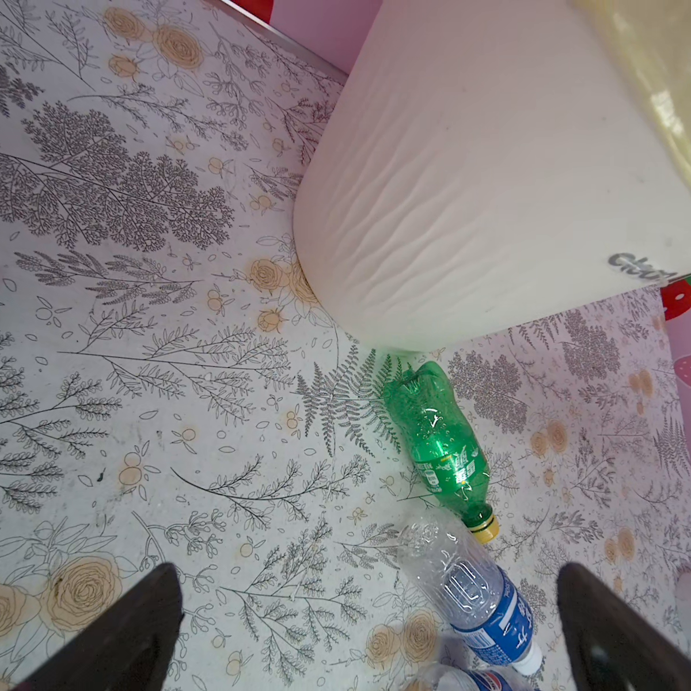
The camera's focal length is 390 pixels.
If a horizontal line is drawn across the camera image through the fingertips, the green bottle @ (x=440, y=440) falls above it.
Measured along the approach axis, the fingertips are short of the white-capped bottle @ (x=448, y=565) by 146 mm.
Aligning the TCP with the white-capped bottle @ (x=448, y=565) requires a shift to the right.
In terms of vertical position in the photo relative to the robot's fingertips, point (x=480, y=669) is further down.
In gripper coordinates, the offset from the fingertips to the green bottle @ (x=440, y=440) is 62 mm right, 116 mm down and 207 mm forward.
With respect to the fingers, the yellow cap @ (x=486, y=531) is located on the right.
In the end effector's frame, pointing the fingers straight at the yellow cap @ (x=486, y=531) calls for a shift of 108 mm right and 201 mm down.
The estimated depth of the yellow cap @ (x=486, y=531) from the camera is 356 mm.
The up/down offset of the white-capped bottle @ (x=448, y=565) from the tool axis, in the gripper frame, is 184 mm down.
